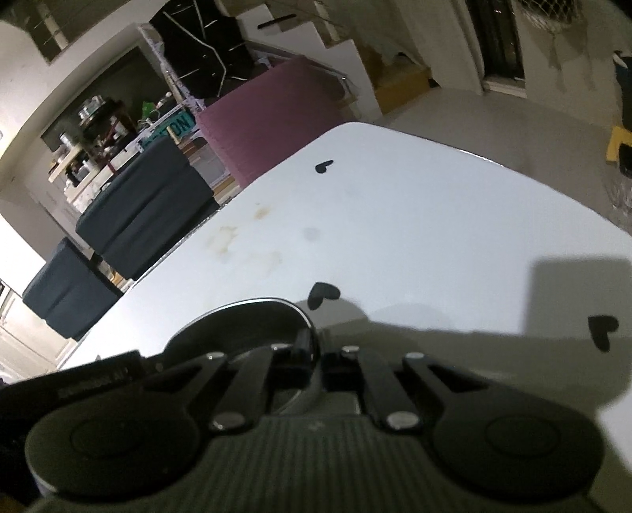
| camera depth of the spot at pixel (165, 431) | 2.0 inches. |
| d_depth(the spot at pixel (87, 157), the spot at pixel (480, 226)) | 44.5 inches. |
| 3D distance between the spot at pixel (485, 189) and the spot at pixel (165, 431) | 11.4 inches. |
